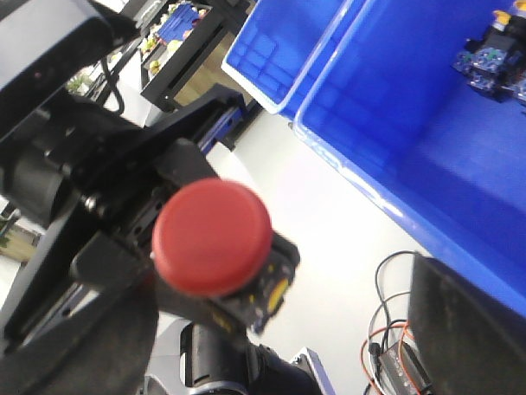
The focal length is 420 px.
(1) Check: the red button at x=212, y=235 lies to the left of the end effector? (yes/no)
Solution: Yes.
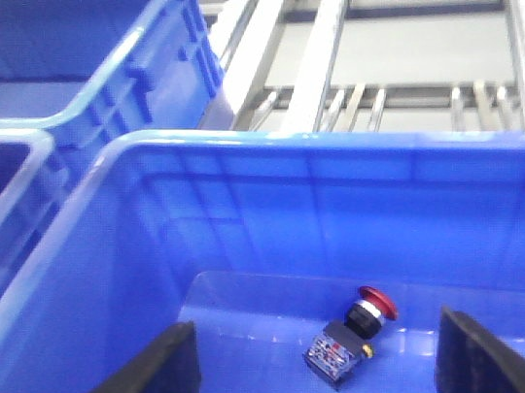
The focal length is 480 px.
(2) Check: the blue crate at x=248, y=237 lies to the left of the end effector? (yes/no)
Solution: Yes.
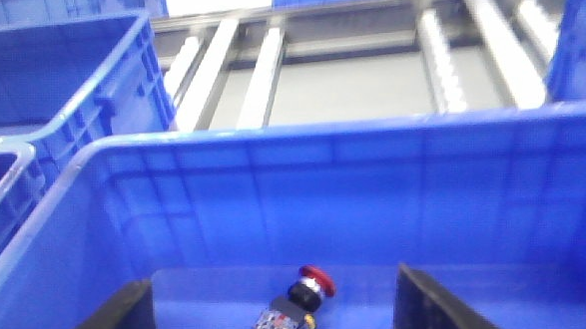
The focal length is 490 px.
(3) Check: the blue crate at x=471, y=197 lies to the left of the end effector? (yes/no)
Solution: No.
